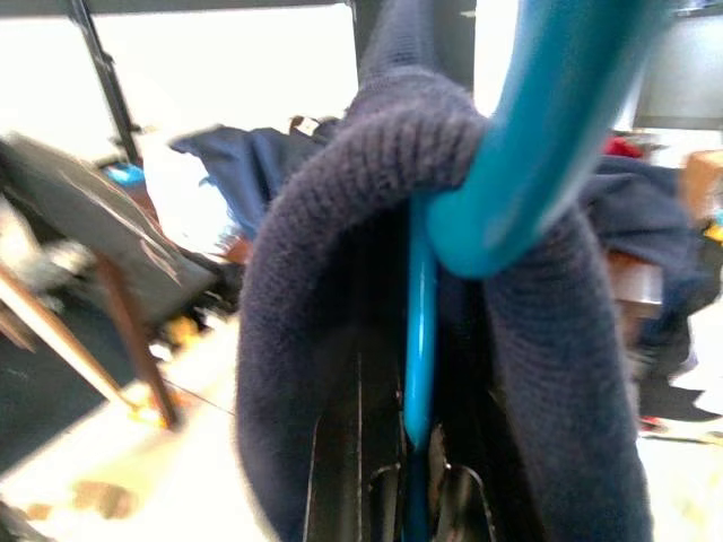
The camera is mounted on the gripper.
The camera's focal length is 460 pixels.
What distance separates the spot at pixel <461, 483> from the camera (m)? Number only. 0.061
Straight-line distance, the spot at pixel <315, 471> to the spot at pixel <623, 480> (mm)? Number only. 41
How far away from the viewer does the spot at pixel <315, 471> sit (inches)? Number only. 2.5
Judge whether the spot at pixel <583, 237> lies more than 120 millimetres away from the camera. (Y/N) N.
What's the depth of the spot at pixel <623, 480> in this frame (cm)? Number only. 6.0
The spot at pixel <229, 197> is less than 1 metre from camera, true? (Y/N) Y.
